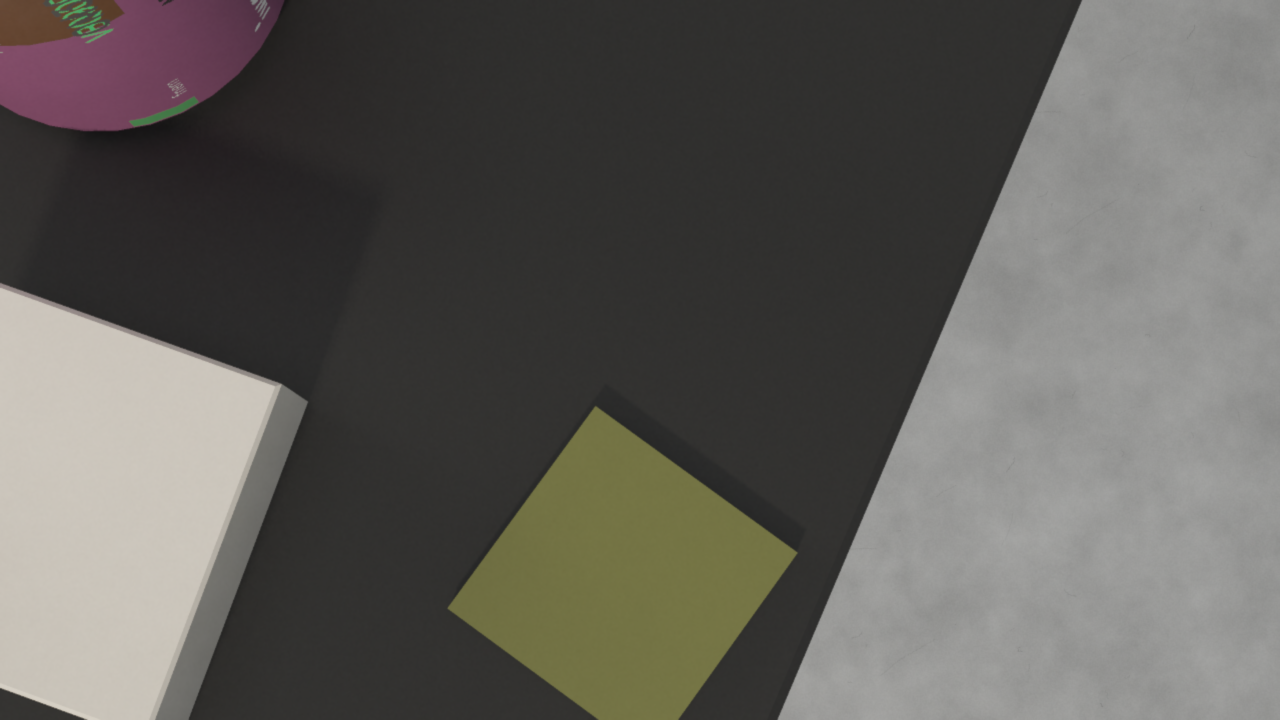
<question>quick check: the surface at (60, 534) or the surface at (1126, 262) closer to cam? Tell me briefly.</question>
<answer>That's the surface at (60, 534).</answer>
<question>Guess how far the tile near (622, 577) is from the lens. Tell me briefly.</question>
<answer>I'd estimate 42.7 cm.</answer>
<question>How far apart, point to point, are the surface at (45, 548) and the tile near (622, 577)? Tell me briefly.</question>
<answer>They're about 10.5 cm apart.</answer>
<question>the camera and the surface at (45, 548) more than 90 cm apart? True or false?</question>
<answer>False</answer>
<question>Calculate the distance from the surface at (676, 629) to the surface at (14, 664). Tell me briefly.</question>
<answer>11.9 cm</answer>
<question>Where along the depth axis is the surface at (676, 629), counting from the camera? Tell me briefly.</question>
<answer>I'd say 42.5 cm.</answer>
<question>How far away from the viewer does the surface at (180, 481) sit? Tell me briefly.</question>
<answer>39.8 cm, roughly.</answer>
<question>What's the spatial distance between the surface at (233, 393) and the surface at (180, 481)? Tell me briefly.</question>
<answer>1.8 cm or so.</answer>
